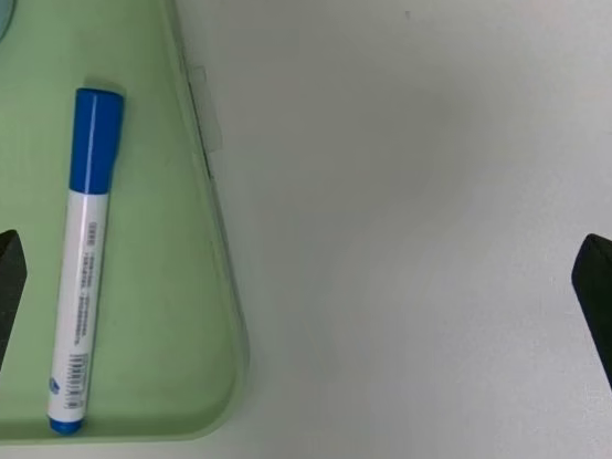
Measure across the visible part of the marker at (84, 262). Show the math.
Physical size ≈ 14.4 cm
Opposite edges: (68, 433), (101, 90)
Size in the image = √((101 − 68)² + (433 − 90)²) = 345 px
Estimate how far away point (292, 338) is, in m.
0.274
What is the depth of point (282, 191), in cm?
26.1
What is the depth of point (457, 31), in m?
0.227
